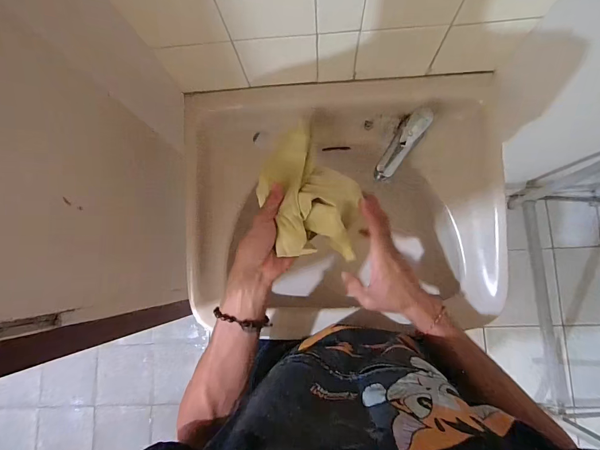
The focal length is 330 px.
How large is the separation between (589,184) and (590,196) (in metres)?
0.051

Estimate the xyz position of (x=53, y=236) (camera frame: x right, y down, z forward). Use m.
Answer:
(-0.352, 0.016, 0.474)

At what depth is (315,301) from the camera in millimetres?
620

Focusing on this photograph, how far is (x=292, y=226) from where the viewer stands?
1.305 feet

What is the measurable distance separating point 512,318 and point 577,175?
63.3cm

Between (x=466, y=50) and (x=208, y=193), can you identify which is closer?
(x=466, y=50)

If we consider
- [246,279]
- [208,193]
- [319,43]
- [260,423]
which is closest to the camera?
[260,423]

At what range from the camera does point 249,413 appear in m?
0.319

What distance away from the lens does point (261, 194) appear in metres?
0.443

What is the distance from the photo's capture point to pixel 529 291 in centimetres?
134.4

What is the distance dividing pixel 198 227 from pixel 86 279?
193 millimetres

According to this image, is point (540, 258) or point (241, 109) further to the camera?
point (540, 258)

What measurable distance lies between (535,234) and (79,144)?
150.0cm

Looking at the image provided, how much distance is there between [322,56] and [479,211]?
1.089ft

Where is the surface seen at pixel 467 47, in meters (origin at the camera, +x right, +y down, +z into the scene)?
(0.229, -0.242, 0.454)

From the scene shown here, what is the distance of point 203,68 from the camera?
56.4 cm

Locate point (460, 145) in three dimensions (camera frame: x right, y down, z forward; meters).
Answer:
(0.262, -0.129, 0.541)

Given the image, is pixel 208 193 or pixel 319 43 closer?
pixel 319 43

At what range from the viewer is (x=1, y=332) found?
35.8 cm

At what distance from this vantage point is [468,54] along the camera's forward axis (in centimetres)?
47.0

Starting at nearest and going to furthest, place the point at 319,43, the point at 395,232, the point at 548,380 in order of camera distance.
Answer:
1. the point at 319,43
2. the point at 395,232
3. the point at 548,380

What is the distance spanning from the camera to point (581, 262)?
1370mm

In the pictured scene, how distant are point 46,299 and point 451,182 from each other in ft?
2.116
